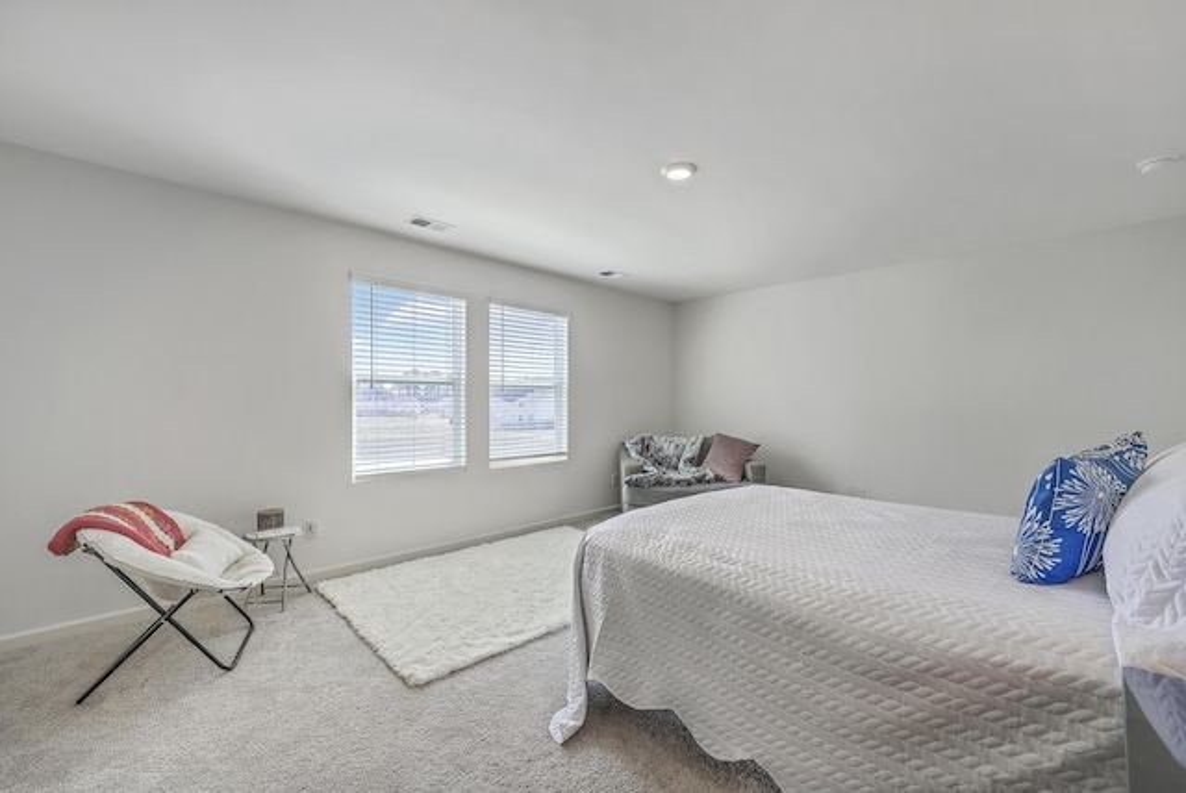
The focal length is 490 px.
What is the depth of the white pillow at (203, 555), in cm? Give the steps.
Edges: (172, 557), (243, 552)
Actual size ≈ 35.1 cm
Apparent size = √((243 − 172)² + (557 − 552)²) = 71 px
Depth = focal length × actual size ÷ apparent size = 490 × 35.1 ÷ 71 = 242.2 cm
